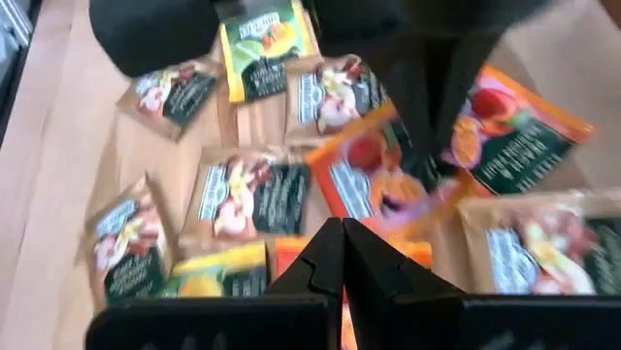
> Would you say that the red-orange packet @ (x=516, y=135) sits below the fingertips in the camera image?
No.
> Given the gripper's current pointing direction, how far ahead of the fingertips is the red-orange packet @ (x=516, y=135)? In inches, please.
I'd say 2.4 inches.
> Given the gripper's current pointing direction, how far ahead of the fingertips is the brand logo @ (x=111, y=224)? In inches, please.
I'd say 3.4 inches.
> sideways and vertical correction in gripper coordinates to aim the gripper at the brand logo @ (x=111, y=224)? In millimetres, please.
Move the gripper 147 millimetres left and 48 millimetres down.
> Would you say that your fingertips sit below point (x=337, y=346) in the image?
No.
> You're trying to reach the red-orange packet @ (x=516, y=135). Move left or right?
Right, judging by the image.
